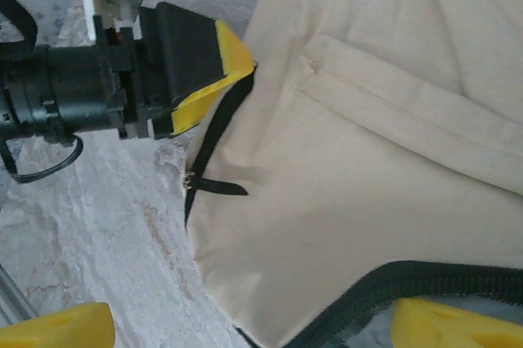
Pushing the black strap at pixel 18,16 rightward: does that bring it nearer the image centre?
yes
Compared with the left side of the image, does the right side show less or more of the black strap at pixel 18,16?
less
